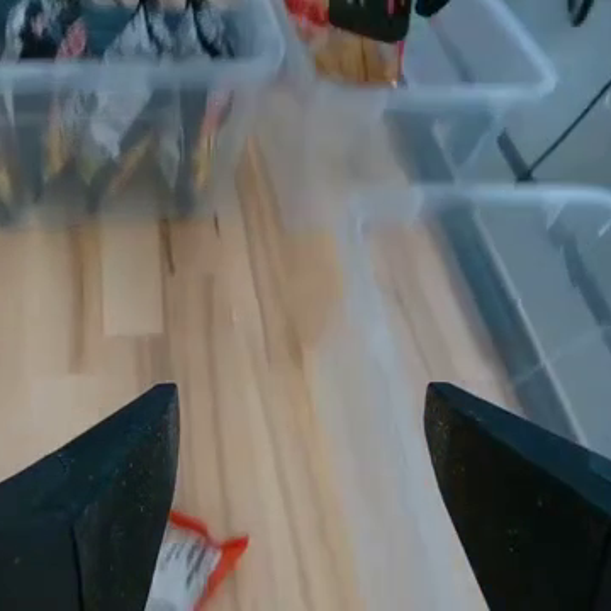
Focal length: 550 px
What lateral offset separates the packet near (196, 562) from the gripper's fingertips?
4.2 cm left.
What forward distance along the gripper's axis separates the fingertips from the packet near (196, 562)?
12.5 cm.
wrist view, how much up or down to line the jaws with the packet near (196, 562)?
16.9 cm down.
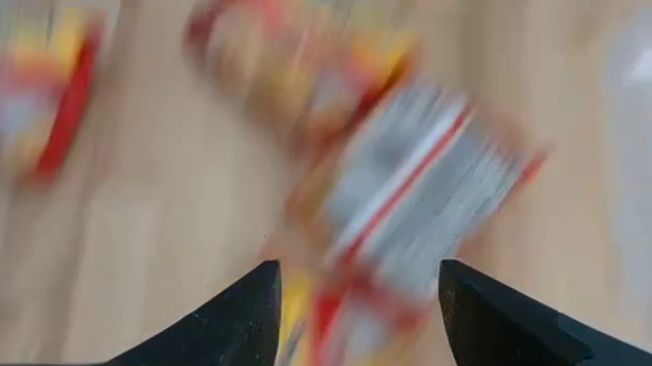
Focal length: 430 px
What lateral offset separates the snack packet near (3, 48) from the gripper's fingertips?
20.7 cm left.
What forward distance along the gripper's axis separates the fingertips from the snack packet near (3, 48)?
17.6 cm.
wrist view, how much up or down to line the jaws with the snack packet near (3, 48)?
5.3 cm up.
